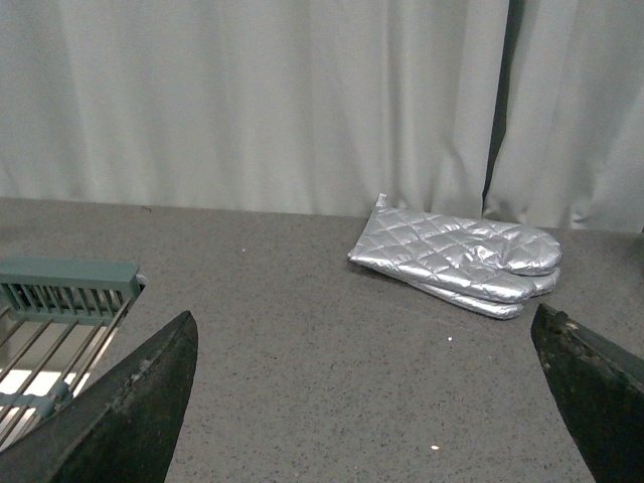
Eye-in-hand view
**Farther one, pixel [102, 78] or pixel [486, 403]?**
pixel [102, 78]

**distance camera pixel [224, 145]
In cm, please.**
61.7 cm

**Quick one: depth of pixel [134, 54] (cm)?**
55.4 cm

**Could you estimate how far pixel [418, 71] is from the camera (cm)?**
53.8 cm

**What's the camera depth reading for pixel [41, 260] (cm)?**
51.2 cm

